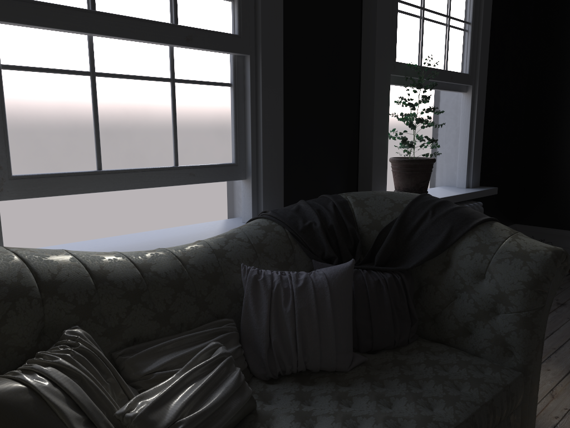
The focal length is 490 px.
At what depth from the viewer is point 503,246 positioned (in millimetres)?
2325

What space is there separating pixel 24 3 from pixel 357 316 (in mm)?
1945

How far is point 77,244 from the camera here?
2489 mm

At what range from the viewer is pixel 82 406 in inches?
54.6

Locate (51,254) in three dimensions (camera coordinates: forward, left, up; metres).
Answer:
(1.78, 0.84, -0.11)

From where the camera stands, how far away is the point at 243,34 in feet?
9.14

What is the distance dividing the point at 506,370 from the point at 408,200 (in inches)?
37.5

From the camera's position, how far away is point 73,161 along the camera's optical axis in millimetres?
2304

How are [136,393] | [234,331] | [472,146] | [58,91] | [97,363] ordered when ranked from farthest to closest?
[472,146]
[58,91]
[234,331]
[136,393]
[97,363]

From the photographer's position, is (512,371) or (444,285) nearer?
(512,371)

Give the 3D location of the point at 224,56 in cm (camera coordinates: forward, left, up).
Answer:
(281, 34, 96)

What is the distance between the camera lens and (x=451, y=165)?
16.7ft

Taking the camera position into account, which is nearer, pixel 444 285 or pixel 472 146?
pixel 444 285

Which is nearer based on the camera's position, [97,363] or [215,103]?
[97,363]

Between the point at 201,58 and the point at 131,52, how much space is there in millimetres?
410

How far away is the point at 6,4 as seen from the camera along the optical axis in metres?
1.97

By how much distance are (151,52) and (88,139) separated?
21.9 inches

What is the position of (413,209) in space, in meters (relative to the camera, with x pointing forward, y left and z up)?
(2.58, -0.67, 0.07)

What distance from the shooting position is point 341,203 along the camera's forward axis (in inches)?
104

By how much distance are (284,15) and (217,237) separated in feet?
5.25

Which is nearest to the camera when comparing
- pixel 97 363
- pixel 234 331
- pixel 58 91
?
pixel 97 363

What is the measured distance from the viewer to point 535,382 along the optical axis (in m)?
2.25

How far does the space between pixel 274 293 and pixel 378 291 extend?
0.57m
